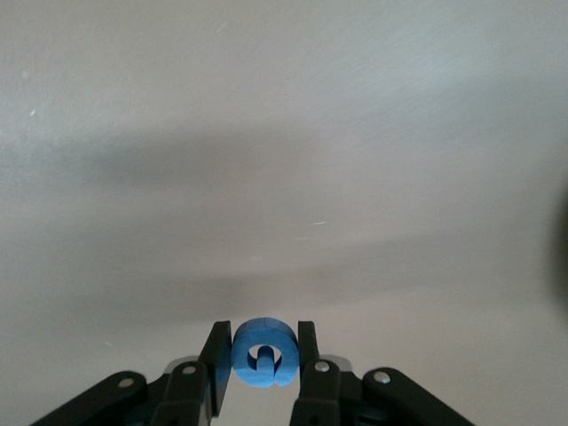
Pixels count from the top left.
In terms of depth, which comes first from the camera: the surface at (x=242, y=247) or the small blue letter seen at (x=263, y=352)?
small blue letter seen at (x=263, y=352)
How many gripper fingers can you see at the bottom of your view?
Two
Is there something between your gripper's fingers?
Yes
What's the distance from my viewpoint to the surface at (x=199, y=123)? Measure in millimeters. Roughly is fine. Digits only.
197
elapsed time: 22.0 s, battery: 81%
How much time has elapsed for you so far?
22.0 s
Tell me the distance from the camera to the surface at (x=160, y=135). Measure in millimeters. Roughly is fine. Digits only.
198
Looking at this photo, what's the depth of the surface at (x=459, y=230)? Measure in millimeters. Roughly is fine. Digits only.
221
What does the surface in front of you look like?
A plain, smooth greyish surface
